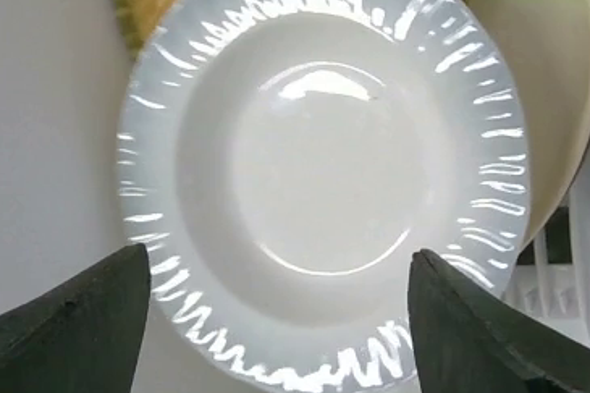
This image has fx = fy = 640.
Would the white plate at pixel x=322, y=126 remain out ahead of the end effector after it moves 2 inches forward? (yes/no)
Yes.
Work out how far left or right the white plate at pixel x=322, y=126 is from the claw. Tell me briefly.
It comes to 0.6 inches to the right.
